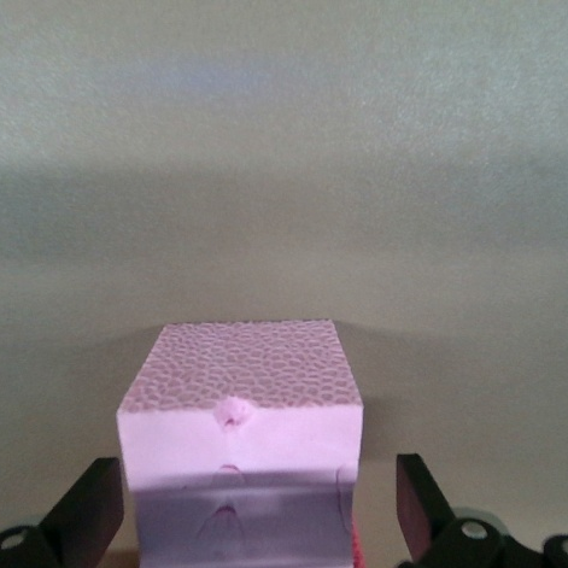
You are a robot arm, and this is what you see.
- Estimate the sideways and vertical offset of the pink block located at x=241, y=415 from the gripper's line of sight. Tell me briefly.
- That's 0.2 centimeters to the left and 3.5 centimeters up.
